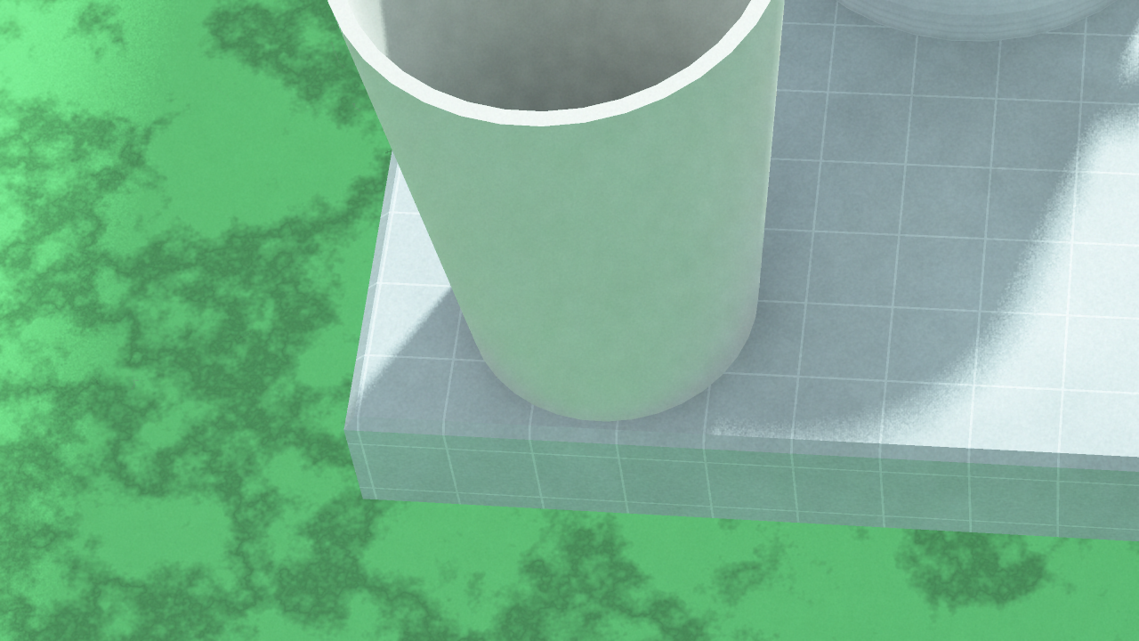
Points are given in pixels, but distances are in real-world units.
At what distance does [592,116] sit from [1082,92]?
0.536ft

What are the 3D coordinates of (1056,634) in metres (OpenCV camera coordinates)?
(0.191, 0.123, 1.588)

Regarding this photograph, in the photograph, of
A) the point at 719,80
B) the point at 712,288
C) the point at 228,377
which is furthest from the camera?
the point at 228,377

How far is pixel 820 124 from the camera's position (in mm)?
798

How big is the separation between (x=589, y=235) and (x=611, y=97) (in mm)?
78

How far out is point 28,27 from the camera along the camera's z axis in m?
1.801

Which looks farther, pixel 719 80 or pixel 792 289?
pixel 792 289

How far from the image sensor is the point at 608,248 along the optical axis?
70.4 cm

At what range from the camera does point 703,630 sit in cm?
160.4

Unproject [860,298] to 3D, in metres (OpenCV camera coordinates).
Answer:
(0.055, -0.004, 0.775)

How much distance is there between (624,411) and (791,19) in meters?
0.098

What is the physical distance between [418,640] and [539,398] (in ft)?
2.819

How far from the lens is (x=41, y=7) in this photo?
1.806m

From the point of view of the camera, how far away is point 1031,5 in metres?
0.796

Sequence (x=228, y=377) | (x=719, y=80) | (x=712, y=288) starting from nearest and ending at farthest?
(x=719, y=80)
(x=712, y=288)
(x=228, y=377)

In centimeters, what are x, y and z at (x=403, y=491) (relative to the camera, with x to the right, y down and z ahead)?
(-3.2, 3.3, 79.0)

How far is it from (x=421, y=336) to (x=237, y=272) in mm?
946

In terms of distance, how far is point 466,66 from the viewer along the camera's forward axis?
751 millimetres

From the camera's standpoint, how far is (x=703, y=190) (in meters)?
0.701

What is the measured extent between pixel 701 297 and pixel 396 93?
0.086m

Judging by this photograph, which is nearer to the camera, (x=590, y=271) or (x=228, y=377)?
(x=590, y=271)

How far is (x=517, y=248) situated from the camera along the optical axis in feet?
2.318

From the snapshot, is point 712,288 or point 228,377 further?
point 228,377
